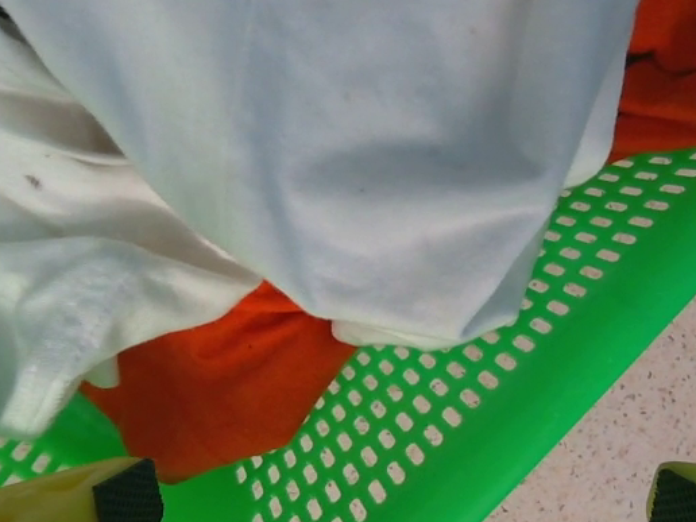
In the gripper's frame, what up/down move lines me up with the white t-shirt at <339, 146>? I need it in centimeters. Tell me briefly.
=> Go 5.0 centimeters up.
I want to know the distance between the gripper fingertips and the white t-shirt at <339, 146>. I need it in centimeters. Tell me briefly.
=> It measures 7.0 centimeters.
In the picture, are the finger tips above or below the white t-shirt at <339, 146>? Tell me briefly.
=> The finger tips appear below the white t-shirt at <339, 146> in the picture.
